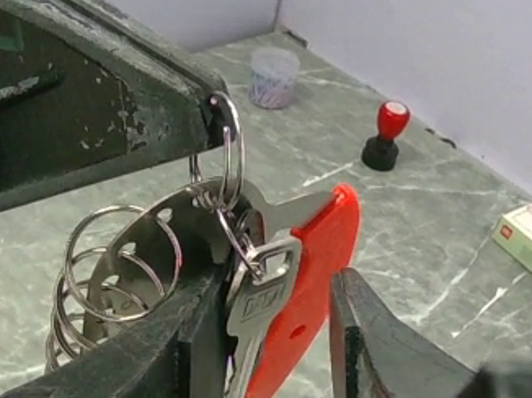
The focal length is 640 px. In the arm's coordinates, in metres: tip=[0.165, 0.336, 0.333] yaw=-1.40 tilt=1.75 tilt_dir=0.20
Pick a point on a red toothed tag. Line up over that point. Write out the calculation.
Red toothed tag: at (330, 234)
Spot straight below the gripper: (290, 273)
Error right in the picture ≈ 0.011 m
Error up in the picture ≈ 0.021 m
Picture right, in the arm's axes = (cos(yaw), sin(yaw)) = (cos(-1.40), sin(-1.40)) = (0.170, -0.985)
Picture up, in the arm's axes = (-sin(yaw), cos(yaw)) = (0.985, 0.170)
Move = error right × picture right + error up × picture up = 0.011 × (0.170, -0.985) + 0.021 × (0.985, 0.170) = (0.023, -0.007) m
Goal = tip + move = (0.165, 0.336) + (0.023, -0.007) = (0.188, 0.329) m
Length of the move = √(0.023² + (-0.007)²) = 0.024 m
Lined up before moving (within 0.02 m)? 0.024 ≥ 0.02, so no
